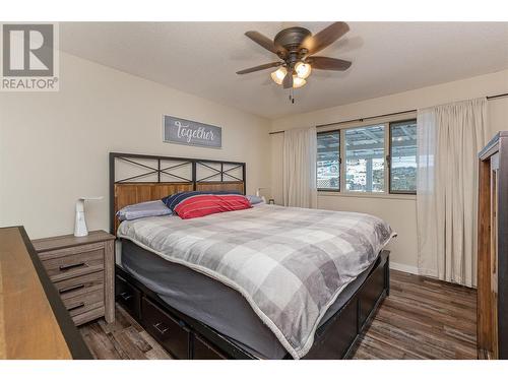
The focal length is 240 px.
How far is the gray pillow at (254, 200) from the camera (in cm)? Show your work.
Edge pixels: (245, 195), (264, 202)
Real span ≈ 29.4 cm
Apparent span = √((264 − 245)² + (202 − 195)²) = 20 px
Distance = focal length × real span ÷ apparent span = 240 × 29.4 ÷ 20 = 352.8 cm
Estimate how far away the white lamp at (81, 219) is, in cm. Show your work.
Edge pixels: (91, 197), (75, 236)
Real span ≈ 37.5 cm
Apparent span = √((91 − 75)² + (236 − 197)²) = 42 px
Distance = focal length × real span ÷ apparent span = 240 × 37.5 ÷ 42 = 214.3 cm
